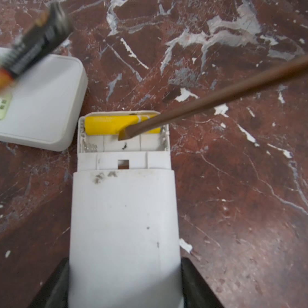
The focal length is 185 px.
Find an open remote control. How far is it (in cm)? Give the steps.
Pixel: (123, 217)
Edge pixels: (71, 220), (177, 220)
Apparent size = 177 - 71 = 106 px
Real size: about 5.2 cm
Distance from the camera = focal length * real size / apparent size = 185 * 5.2 / 106 = 9.1 cm
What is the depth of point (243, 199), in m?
0.106
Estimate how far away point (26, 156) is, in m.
0.117
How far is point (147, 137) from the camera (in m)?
0.101
